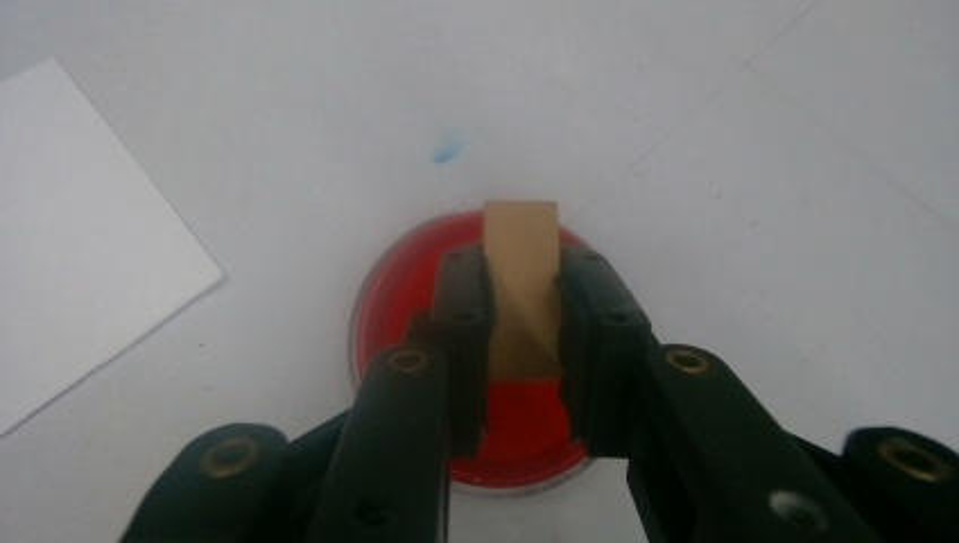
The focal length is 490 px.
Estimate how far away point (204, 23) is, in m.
0.177
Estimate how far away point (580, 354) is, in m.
0.080
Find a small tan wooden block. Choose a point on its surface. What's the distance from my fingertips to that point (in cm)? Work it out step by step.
Where the fingertips would meet: at (517, 299), depth ≈ 11.2 cm
Small tan wooden block: at (521, 222), depth ≈ 9.9 cm
Ahead = object depth − fingertip depth = 9.9 − 11.2 = -1.3 cm
Right of the fingertips ≈ 0.0 cm
Down from the fingertips ≈ -1.6 cm
Total distance = √(ahead² + right² + down²) = √((-1.3)² + 0.0² + (-1.6)²) = 2.1 cm
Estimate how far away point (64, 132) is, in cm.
15.8
